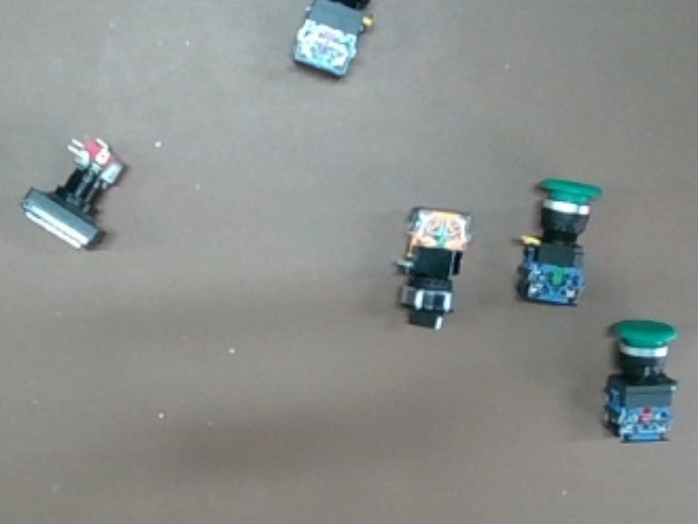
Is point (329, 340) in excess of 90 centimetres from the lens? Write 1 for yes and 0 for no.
0
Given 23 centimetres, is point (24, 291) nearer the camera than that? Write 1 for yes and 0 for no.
0
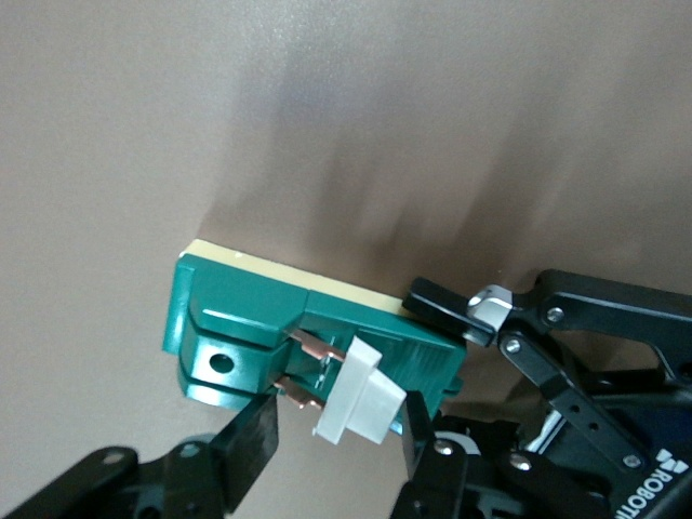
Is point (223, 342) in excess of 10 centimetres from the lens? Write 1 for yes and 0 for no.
1
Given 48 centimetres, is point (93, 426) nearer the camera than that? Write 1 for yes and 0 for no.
1
